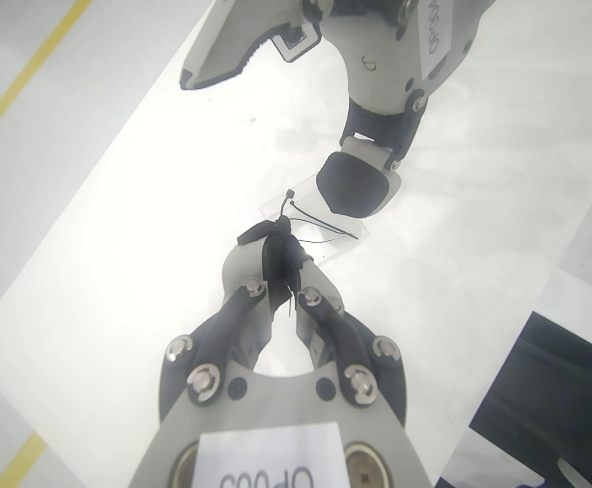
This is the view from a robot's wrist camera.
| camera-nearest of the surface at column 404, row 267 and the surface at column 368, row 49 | surface at column 368, row 49 |
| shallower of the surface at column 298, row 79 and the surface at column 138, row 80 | surface at column 298, row 79 |
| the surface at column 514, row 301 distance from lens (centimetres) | 23 |
